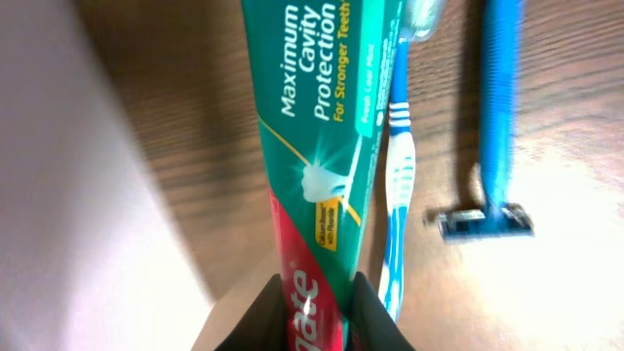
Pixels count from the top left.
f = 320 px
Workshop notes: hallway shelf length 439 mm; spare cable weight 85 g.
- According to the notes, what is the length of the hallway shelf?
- The hallway shelf is 439 mm long.
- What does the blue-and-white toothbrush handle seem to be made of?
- Plastic
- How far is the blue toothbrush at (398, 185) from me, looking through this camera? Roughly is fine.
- 15 cm
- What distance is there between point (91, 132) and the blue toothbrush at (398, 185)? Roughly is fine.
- 16 cm
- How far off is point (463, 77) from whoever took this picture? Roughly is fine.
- 14 cm
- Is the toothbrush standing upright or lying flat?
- The toothbrush is lying flat.
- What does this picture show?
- A green and red toothpaste package is held in dark gripper fingertips above a brown surface, with a blue-and-white toothbrush and a blue razor-like item lying nearby.
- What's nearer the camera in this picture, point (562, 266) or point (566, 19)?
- Point (566, 19)
